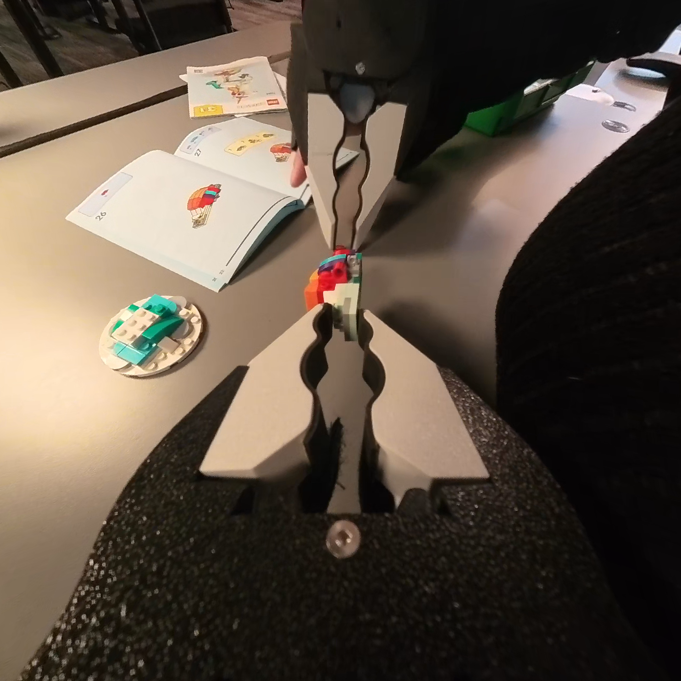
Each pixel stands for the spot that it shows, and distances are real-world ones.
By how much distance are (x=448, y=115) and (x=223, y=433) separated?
0.312 metres

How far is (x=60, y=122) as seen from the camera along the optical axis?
1.142ft

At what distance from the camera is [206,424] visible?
75 millimetres

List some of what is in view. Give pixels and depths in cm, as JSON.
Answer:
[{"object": "green box", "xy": [516, 106], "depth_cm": 33.4}, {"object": "closed booklet", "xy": [236, 86], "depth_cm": 41.5}, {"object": "open instruction booklet", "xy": [191, 210], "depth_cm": 25.0}, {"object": "grey table", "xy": [73, 424], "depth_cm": 16.4}, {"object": "red brick", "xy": [341, 251], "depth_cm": 17.5}]

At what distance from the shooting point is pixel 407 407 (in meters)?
0.080

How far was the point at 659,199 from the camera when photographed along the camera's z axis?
10.3cm

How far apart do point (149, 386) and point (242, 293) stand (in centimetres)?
8.8

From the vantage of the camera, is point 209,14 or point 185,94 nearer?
point 185,94

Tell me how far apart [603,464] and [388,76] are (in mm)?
230

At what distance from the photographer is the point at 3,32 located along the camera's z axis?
2780 mm

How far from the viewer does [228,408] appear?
80 mm

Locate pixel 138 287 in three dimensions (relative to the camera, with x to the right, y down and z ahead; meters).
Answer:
(-0.155, -0.041, 0.218)

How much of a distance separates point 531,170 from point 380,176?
0.799 feet

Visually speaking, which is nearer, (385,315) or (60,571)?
(60,571)

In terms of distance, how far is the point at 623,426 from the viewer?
9.3 centimetres

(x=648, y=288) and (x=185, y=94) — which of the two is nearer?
(x=648, y=288)

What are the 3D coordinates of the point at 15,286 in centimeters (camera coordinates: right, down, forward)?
(-24.3, -4.1, 21.4)

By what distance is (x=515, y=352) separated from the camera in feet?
0.504
